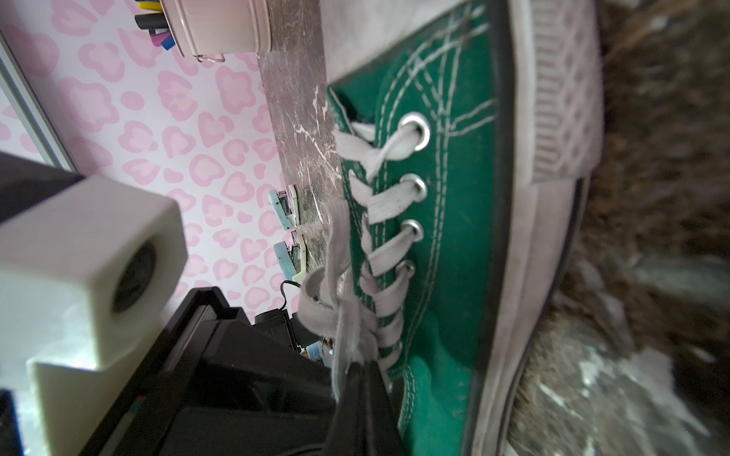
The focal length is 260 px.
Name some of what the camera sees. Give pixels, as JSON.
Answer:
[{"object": "bunched lace", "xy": [339, 309]}]

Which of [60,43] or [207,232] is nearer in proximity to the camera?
[60,43]

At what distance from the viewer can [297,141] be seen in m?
0.37

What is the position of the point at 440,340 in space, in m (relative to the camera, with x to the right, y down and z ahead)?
(0.028, 0.039, 0.097)

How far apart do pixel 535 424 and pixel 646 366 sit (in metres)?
0.06

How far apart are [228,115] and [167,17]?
1.041ft

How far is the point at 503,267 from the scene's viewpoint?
0.07 meters

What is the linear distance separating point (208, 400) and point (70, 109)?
0.68 meters

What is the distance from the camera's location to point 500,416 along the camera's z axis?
0.10 metres

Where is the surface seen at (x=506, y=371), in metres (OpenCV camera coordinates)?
(0.048, 0.046, 0.088)

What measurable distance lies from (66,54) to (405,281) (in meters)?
0.73

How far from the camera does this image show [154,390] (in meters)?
0.10

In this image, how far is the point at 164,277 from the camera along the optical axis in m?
0.07

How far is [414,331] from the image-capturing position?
11.4 cm

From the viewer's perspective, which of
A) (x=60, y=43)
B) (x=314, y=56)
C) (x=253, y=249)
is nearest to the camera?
(x=314, y=56)

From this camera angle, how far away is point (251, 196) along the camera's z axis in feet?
2.20

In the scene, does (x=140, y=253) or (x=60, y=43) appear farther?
(x=60, y=43)

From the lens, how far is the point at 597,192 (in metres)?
0.07
